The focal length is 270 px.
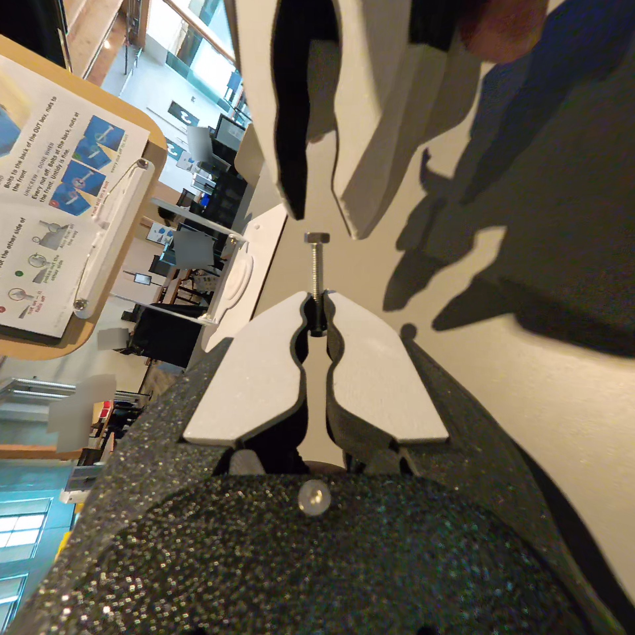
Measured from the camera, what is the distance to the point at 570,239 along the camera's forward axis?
0.352 ft

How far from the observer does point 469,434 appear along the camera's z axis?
0.066 metres

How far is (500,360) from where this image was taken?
0.112 m

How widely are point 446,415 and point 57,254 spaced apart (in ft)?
1.407

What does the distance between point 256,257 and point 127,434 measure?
12.91 inches

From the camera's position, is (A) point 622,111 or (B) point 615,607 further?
(A) point 622,111

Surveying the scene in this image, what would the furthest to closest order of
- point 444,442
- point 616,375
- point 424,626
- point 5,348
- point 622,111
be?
point 5,348
point 622,111
point 616,375
point 444,442
point 424,626

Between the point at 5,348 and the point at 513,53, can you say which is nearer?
the point at 513,53

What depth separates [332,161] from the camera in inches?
11.69

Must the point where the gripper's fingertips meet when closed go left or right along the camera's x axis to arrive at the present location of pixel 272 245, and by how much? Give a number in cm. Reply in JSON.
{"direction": "left", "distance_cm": 5.7}

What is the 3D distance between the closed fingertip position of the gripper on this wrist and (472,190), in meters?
0.106

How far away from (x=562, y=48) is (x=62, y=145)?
46.8 cm

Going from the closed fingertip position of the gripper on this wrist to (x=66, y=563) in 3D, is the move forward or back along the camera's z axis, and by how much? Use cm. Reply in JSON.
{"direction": "back", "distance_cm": 9.9}

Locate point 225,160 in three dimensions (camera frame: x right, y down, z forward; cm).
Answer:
(-111.7, -190.1, 322.1)

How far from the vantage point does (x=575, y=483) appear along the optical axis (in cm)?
8.5

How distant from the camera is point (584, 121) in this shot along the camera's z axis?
117 mm

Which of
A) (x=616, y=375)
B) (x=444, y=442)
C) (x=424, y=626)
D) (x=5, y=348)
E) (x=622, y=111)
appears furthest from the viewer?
(x=5, y=348)

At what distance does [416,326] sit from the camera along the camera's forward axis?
0.148 m

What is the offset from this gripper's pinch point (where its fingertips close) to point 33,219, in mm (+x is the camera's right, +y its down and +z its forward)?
(-323, -102, 160)

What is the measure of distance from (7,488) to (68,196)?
7.669m

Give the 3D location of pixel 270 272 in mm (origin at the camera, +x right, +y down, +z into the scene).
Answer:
(-57, -55, 327)

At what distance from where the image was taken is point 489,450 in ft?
0.205

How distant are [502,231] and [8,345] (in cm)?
47.1

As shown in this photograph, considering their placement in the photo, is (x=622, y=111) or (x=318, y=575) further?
(x=622, y=111)

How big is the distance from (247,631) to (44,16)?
4.275 metres

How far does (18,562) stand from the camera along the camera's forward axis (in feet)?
14.884

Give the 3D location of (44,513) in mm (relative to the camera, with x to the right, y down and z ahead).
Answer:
(-5050, 3620, 4922)
